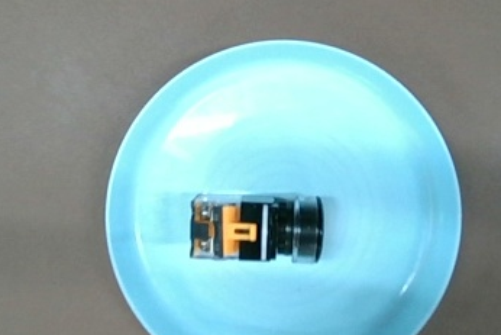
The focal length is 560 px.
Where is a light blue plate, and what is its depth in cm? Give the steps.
Position in the image: (280, 118)
Edge pixels: (106, 216), (459, 216)
Apparent span = 459 - 106 = 353 px
Physical span ~ 18.5 cm
Depth = focal length * physical span / apparent span = 560 * 18.5 / 353 = 29.3 cm
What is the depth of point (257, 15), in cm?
30.7
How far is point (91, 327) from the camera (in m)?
0.318
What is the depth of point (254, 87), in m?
0.301
